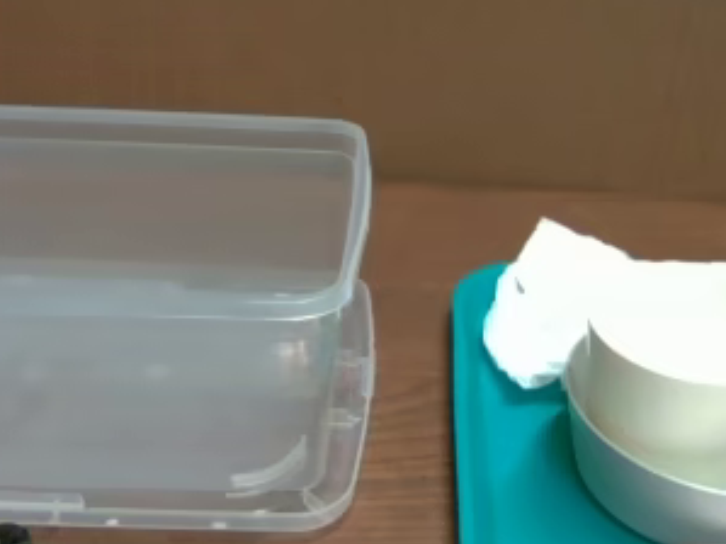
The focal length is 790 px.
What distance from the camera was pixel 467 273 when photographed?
1.629 feet

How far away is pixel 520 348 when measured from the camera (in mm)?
387

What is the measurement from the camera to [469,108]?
0.59 meters

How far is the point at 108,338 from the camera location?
0.28 meters

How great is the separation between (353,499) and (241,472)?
4.8 centimetres

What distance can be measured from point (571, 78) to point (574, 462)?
32.8cm

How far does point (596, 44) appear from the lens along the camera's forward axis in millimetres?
557

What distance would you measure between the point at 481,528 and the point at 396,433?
0.07 meters

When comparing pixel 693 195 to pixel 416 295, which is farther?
pixel 693 195

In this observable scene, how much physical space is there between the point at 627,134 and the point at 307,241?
284 mm

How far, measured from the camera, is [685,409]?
0.26 m

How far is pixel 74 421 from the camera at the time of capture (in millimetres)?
304

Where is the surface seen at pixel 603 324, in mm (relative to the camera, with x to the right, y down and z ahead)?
(91, 20, 292)

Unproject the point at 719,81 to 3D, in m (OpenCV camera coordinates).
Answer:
(0.262, -0.140, 0.561)

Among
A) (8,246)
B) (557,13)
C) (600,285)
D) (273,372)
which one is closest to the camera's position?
(273,372)

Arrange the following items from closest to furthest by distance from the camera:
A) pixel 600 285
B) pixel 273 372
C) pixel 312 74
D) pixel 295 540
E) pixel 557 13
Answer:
1. pixel 273 372
2. pixel 295 540
3. pixel 600 285
4. pixel 557 13
5. pixel 312 74

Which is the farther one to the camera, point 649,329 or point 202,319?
point 649,329

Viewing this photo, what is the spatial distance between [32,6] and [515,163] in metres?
0.37

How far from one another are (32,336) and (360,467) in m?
0.14

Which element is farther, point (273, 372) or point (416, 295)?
point (416, 295)

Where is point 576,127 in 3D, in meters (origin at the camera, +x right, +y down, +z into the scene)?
(0.162, -0.109, 0.590)

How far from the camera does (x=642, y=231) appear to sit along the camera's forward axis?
550mm

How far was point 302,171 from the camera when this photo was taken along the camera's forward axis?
1.393ft
